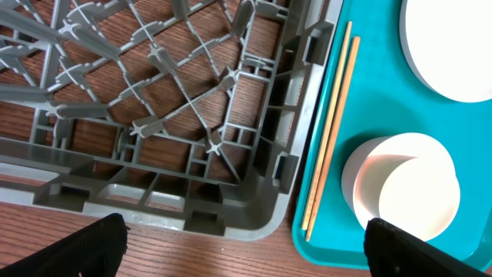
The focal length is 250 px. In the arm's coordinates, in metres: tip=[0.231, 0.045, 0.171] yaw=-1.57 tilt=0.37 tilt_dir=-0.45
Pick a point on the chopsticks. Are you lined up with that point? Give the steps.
Chopsticks: at (330, 131)
Where the gripper would land: (219, 153)
Offset right in the picture ~ 0.126 m
Offset up in the picture ~ 0.021 m
Picture right, in the arm's axes = (cos(yaw), sin(yaw)) = (cos(-1.57), sin(-1.57)) = (0.001, -1.000)
Picture up, in the arm's axes = (-sin(yaw), cos(yaw)) = (1.000, 0.001)
Move = offset right * picture right + offset up * picture up = 0.126 * (0.001, -1.000) + 0.021 * (1.000, 0.001) = (0.021, -0.126) m
Goal = tip + move = (0.231, 0.045) + (0.021, -0.126) = (0.252, -0.081) m
Distance to move = sqrt(0.021**2 + (-0.126)**2) = 0.128 m
Lined up (within 0.02 m)? 0.128 >= 0.02, so no
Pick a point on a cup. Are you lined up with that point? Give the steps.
Cup: at (400, 188)
Where the gripper would land: (219, 153)
Offset right in the picture ~ 0.148 m
Offset up in the picture ~ -0.021 m
Picture right, in the arm's axes = (cos(yaw), sin(yaw)) = (cos(-1.57), sin(-1.57)) = (0.001, -1.000)
Picture up, in the arm's axes = (-sin(yaw), cos(yaw)) = (1.000, 0.001)
Move = offset right * picture right + offset up * picture up = 0.148 * (0.001, -1.000) + (-0.021) * (1.000, 0.001) = (-0.021, -0.148) m
Goal = tip + move = (0.231, 0.045) + (-0.021, -0.148) = (0.210, -0.103) m
Distance to move = sqrt((-0.021)**2 + (-0.148)**2) = 0.149 m
Lined up (within 0.02 m)? 0.149 >= 0.02, so no
